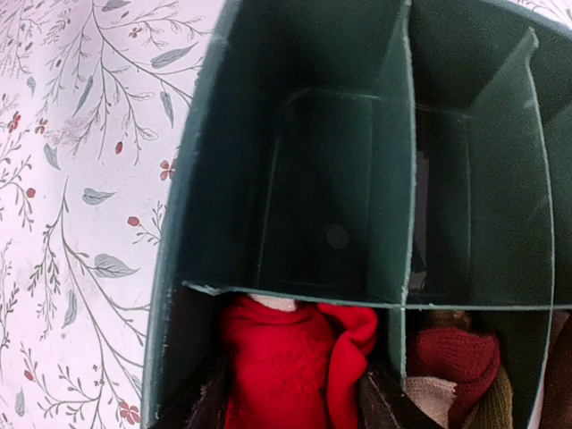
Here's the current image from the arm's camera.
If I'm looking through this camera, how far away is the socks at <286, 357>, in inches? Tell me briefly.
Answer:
Depth: 3.2 inches.
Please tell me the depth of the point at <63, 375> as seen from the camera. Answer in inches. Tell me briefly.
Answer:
Its depth is about 5.6 inches.
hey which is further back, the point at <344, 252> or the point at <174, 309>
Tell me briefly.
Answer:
That would be the point at <344, 252>.
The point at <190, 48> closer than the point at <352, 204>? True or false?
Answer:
false
